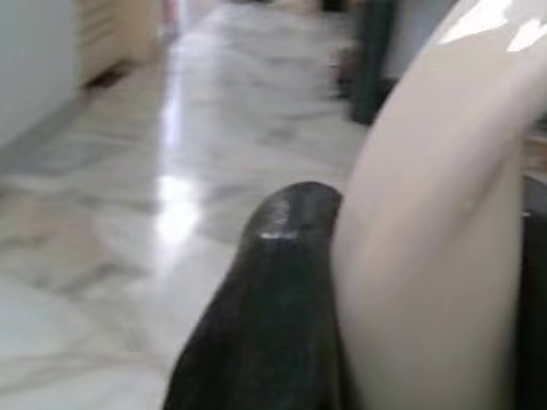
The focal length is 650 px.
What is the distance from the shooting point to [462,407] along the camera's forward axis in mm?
66

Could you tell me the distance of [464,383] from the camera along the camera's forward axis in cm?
6.5

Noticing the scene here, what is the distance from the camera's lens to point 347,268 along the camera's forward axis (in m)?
0.066

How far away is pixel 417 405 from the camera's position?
0.067 m

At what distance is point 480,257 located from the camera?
0.197 feet

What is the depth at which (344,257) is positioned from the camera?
6.8cm

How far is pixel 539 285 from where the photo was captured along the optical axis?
62 millimetres

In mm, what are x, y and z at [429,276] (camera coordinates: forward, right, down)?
(60, 15, 7)

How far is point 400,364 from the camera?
0.064 m

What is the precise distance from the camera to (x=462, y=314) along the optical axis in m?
0.061
